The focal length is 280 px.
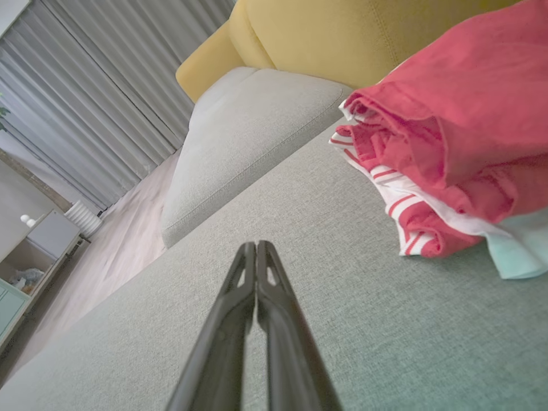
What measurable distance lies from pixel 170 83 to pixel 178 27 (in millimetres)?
565

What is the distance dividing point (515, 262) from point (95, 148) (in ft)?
13.290

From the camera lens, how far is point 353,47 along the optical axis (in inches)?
22.12

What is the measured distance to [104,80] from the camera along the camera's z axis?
3.113 m

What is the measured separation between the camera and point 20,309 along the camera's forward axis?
5.842ft

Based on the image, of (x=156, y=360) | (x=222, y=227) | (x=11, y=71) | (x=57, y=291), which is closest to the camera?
(x=156, y=360)

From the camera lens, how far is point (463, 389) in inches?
4.61

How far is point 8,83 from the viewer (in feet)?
9.557

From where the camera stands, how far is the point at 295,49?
0.914 meters

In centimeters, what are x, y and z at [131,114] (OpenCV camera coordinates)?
(-170.1, -108.4, 331.4)

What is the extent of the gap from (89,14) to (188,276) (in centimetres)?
373.8

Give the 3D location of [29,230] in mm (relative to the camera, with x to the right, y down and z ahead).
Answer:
(-2079, 209, 2204)

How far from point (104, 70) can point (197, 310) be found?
371.9 cm

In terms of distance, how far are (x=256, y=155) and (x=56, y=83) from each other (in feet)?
11.885

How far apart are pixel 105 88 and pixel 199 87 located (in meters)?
1.291

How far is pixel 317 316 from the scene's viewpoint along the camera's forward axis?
0.578ft

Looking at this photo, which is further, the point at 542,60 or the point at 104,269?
the point at 104,269

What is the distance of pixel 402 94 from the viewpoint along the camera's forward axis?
0.156 meters

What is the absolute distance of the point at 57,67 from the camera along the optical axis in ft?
9.726

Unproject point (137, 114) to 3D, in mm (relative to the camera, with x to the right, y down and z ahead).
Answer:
(-1630, -1086, 3328)

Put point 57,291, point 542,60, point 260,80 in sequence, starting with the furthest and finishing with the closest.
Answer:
point 57,291 → point 260,80 → point 542,60

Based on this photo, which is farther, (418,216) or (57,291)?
(57,291)

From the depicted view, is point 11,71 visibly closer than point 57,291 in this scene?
No
